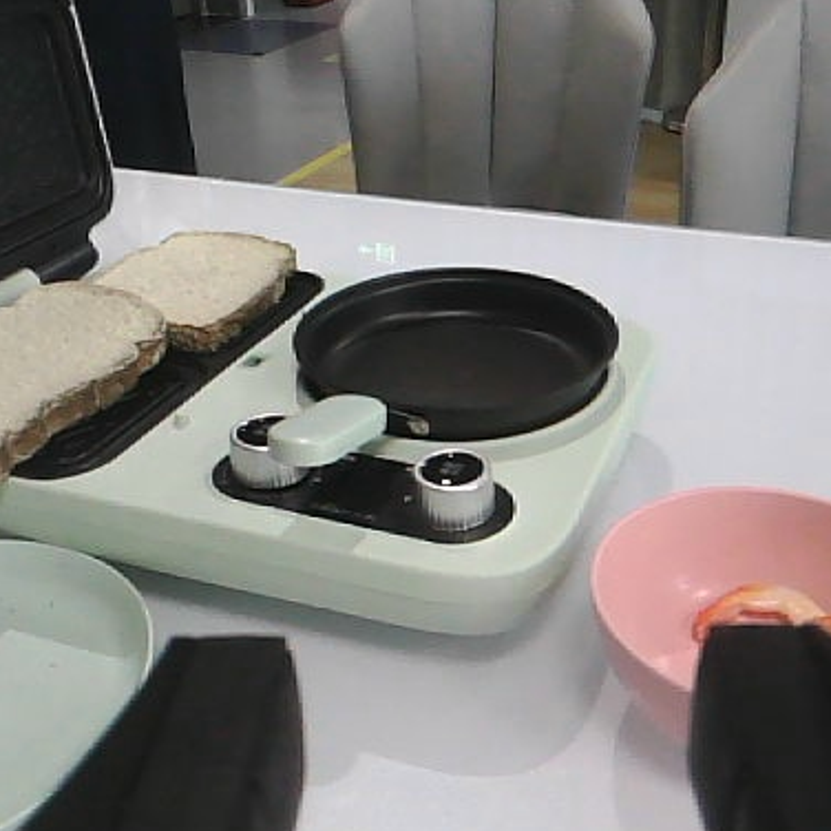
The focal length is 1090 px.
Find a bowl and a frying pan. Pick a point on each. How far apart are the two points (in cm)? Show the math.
Bowl: pixel (690, 547), depth ≈ 45.3 cm
Frying pan: pixel (469, 354), depth ≈ 57.8 cm
Difference across the image ≈ 12.7 cm
Depth difference = 57.8 − 45.3 = 12.5 cm
Straight-line distance = √(difference across the image² + depth difference²) = √(12.7² + 12.5²) = 17.8 cm
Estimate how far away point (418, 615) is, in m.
0.427
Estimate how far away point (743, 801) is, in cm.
9.2
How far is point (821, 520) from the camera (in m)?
0.448
